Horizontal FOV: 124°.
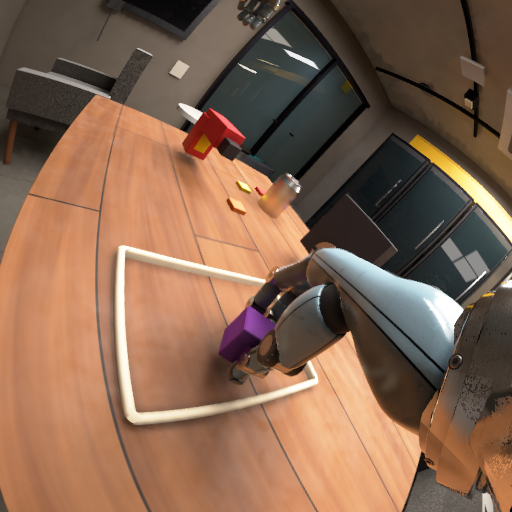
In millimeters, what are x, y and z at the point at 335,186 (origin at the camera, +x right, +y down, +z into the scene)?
(1625, -1420, 4493)

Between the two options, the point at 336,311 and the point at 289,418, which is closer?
the point at 336,311

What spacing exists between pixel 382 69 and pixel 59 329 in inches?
179.54

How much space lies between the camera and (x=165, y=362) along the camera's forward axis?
16.3 centimetres

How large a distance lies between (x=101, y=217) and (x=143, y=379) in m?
0.172

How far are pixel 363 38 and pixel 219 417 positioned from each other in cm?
439.7

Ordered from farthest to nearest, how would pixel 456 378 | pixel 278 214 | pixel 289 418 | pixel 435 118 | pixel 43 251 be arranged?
pixel 435 118
pixel 278 214
pixel 289 418
pixel 43 251
pixel 456 378

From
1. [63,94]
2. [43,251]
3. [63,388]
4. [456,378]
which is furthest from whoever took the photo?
[63,94]

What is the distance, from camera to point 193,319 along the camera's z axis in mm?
214

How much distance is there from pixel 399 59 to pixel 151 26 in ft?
10.878

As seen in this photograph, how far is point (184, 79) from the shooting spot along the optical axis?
227.7 centimetres

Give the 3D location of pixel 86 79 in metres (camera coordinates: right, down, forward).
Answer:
(-1.371, -1.427, 1.168)

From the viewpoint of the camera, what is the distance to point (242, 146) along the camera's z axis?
8.692 ft

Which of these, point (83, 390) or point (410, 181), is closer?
point (83, 390)

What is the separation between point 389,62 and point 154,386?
14.456 ft

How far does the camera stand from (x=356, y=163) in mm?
4211

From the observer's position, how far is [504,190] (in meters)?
2.156

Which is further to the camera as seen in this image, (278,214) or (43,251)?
(278,214)

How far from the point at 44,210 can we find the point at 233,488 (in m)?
0.292

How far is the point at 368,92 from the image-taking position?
129.92 inches

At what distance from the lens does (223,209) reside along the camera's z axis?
0.428m

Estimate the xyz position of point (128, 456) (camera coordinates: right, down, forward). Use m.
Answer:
(-0.079, 0.124, 0.093)

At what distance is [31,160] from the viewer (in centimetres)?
102.5
